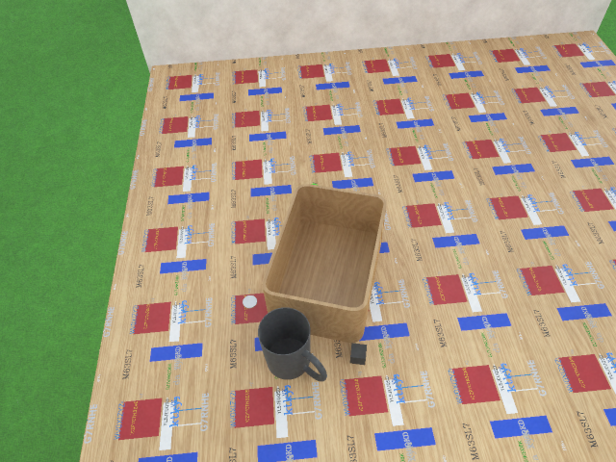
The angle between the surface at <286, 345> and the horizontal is 0°.
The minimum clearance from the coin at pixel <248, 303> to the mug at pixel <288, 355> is 77 mm.
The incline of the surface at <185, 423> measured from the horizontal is 0°.
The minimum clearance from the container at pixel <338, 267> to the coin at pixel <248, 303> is 27 mm.
